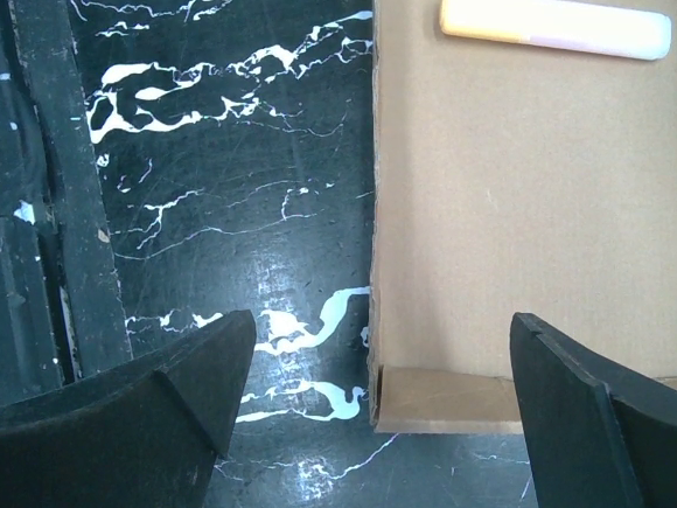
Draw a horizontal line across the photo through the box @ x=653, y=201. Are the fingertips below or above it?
Below
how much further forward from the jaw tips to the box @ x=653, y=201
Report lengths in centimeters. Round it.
11 cm
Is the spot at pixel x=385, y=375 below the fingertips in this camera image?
Yes
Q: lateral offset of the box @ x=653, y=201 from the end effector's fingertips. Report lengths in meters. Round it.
Right: 0.14 m
